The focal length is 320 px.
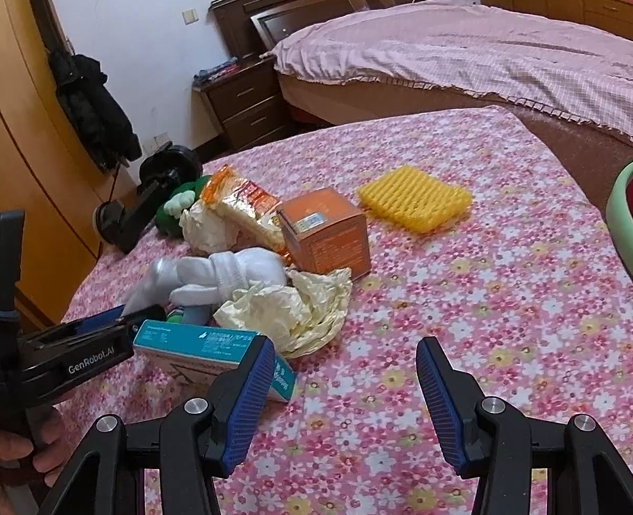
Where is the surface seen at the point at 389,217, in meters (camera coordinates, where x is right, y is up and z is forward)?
(0.055, 0.030, 0.237)

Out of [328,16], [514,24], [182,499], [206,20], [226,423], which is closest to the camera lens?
[182,499]

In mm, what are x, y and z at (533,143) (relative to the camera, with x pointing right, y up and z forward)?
(222, 120, 263)

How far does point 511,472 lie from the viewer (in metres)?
0.05

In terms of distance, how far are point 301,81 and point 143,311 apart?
56.98 inches

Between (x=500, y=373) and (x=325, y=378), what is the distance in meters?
0.10

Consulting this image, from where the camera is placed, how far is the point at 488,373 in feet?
0.47

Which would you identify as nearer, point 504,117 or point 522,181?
point 522,181

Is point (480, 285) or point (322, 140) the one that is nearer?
point (480, 285)

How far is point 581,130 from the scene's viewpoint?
45.0cm

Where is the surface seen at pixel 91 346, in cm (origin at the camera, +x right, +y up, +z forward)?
(-12.5, -4.8, 14.0)

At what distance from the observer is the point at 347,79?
1.07m

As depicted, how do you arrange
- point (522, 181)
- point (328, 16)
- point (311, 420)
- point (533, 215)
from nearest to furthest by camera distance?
point (311, 420), point (533, 215), point (522, 181), point (328, 16)

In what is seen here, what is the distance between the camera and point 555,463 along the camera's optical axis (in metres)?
0.05

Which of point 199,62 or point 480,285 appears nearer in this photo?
point 480,285

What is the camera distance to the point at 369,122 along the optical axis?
15.29 inches

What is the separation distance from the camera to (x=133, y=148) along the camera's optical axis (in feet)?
4.50

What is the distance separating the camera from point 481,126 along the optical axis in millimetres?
315

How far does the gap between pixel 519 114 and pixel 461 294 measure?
63.8 centimetres

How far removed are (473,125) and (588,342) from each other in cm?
28.2

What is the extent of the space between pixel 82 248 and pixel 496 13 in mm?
2562

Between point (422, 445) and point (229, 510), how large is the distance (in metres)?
0.11

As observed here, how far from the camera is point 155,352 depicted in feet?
0.53
